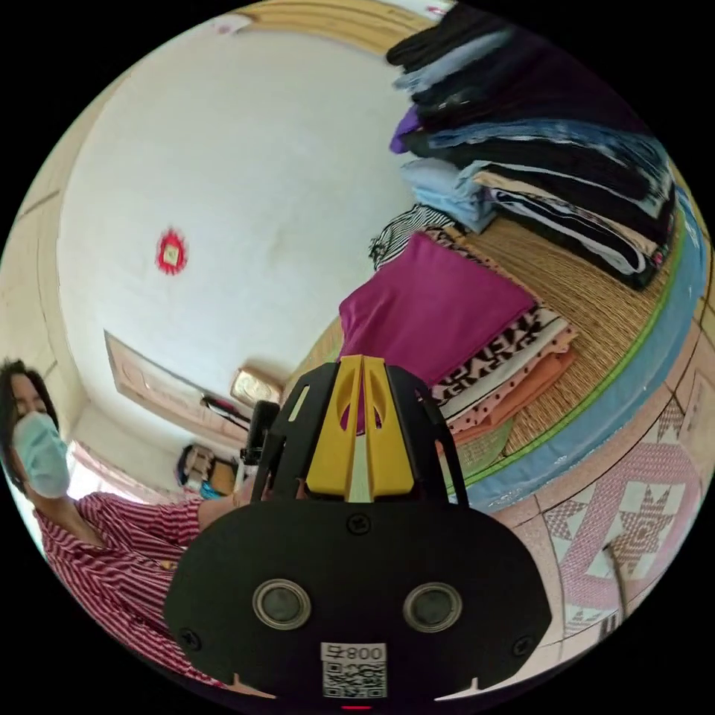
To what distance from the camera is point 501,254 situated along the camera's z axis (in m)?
0.49

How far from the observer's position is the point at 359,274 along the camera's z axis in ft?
3.58

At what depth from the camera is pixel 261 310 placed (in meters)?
1.14

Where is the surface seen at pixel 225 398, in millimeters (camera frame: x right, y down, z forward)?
(-1126, 305, 1524)

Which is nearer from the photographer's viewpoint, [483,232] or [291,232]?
[483,232]

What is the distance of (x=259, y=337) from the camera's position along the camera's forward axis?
124.3 centimetres

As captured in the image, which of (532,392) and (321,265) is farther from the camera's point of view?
(321,265)

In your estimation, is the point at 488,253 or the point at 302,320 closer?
the point at 488,253

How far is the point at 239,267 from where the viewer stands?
963mm

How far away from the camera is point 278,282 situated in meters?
1.05

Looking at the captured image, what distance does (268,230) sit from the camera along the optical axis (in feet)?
2.87

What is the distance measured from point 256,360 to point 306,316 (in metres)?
0.50

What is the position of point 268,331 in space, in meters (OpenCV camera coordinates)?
(-0.572, -0.195, 1.227)

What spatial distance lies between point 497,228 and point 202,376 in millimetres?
1983

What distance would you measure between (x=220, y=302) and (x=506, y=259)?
138.5 cm

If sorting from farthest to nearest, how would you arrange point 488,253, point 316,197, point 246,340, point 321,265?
1. point 246,340
2. point 321,265
3. point 316,197
4. point 488,253

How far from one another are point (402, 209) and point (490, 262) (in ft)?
2.45

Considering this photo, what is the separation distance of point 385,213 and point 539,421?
3.512 ft

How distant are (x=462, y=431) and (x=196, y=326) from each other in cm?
152.3

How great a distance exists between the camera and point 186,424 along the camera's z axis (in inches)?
67.82

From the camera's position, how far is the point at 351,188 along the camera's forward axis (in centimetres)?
79.9

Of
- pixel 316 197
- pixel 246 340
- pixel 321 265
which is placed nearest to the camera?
pixel 316 197

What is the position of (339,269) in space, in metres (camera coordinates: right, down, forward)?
(-0.108, -0.500, 1.059)
